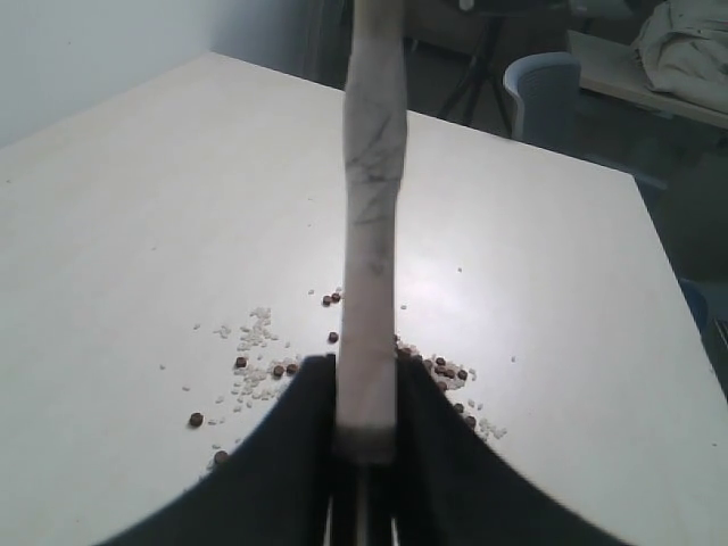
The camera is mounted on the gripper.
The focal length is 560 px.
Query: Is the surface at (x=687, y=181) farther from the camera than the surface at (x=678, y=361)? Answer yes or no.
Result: Yes.
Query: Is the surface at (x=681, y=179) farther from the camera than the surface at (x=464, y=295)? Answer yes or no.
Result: Yes.
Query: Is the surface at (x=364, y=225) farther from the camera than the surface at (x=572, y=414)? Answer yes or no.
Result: No.
